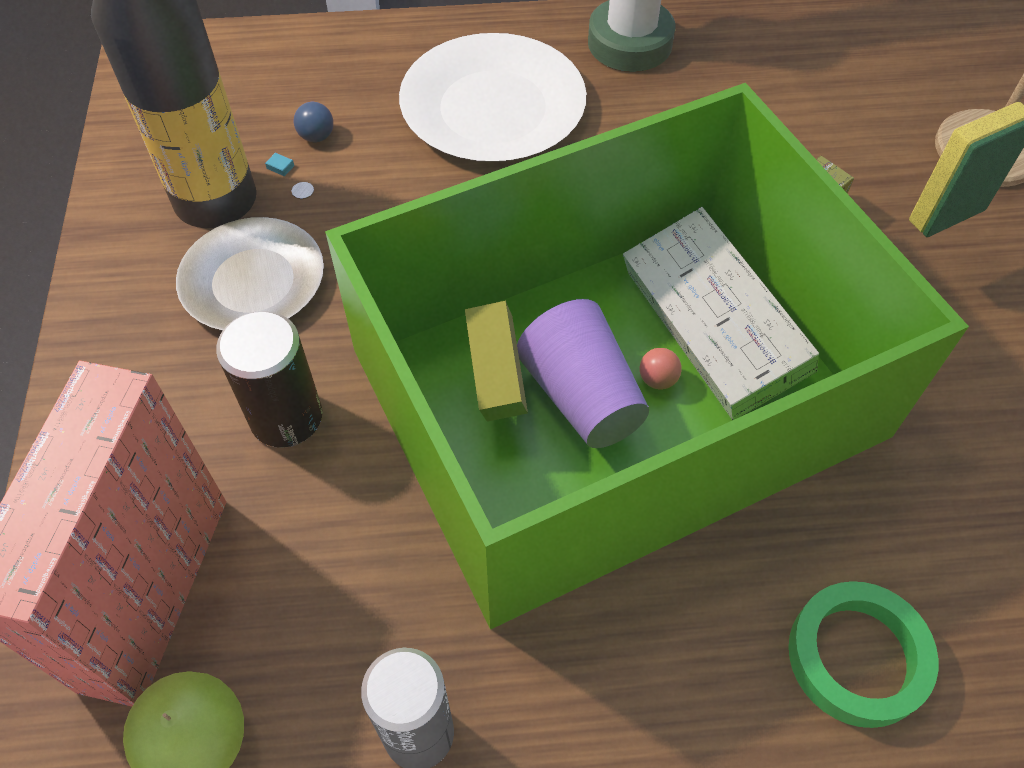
Q1. Which one is more distant from the lens: the coin seen at (302, 190) or the box seen at (104, 535)?
A1. The coin.

Q2. What's the range from the camera to the block seen at (279, 164)?
A2. 1.027 m.

Q3. Which one is closer to the lens, pixel (41, 110) or the ball seen at (660, 368), in this image?
A3. The ball seen at (660, 368).

Q4. how far is it the box seen at (104, 535) to the block seen at (279, 164)
A4. 0.520 m.

Q5. Along the viewing direction, how far away is pixel (788, 331)?
A5. 0.847 m.

Q6. Let me know the depth of pixel (634, 528).
A6. 0.731 m.

Q7. between pixel (617, 39) and pixel (764, 146) which is further from camera
A7. Pixel (617, 39).

